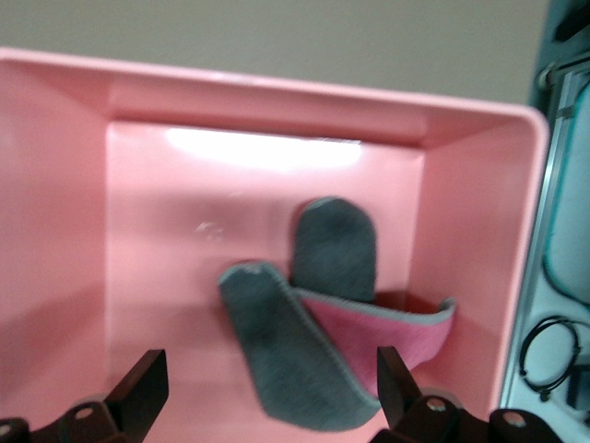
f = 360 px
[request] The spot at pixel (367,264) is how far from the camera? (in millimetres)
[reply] 247
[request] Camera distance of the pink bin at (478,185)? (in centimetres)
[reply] 20.2
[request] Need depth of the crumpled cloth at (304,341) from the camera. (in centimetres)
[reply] 24.5
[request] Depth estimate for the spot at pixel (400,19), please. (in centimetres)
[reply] 24.6
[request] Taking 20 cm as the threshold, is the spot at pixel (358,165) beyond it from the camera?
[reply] yes
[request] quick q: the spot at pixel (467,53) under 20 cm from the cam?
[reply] no
